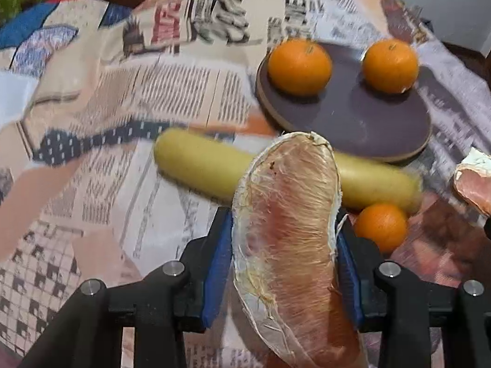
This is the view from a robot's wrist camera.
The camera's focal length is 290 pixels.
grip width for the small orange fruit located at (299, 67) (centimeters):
6
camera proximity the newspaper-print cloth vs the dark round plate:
newspaper-print cloth
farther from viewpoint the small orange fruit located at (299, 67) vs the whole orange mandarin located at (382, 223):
small orange fruit
